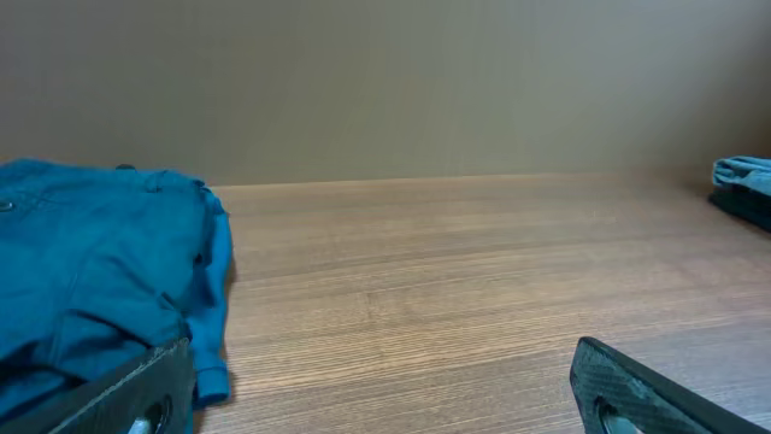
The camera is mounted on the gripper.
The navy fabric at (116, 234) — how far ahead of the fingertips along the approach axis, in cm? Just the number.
24.8
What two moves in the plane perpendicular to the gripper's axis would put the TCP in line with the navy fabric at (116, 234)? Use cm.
25.3 to the left; 10.2 down
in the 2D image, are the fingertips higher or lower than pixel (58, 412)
higher
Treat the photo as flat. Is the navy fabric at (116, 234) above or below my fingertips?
above
